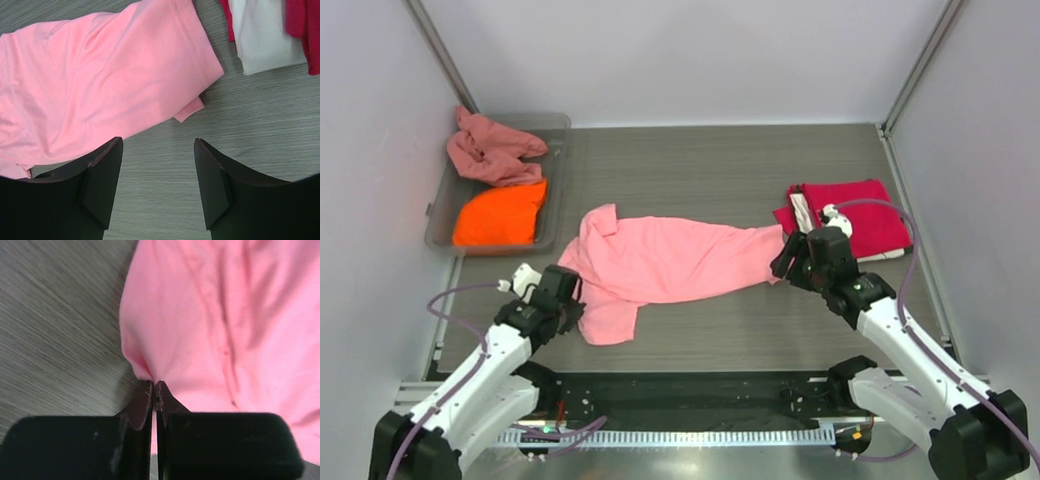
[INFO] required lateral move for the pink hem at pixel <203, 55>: right
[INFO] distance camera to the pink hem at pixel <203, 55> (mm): 210
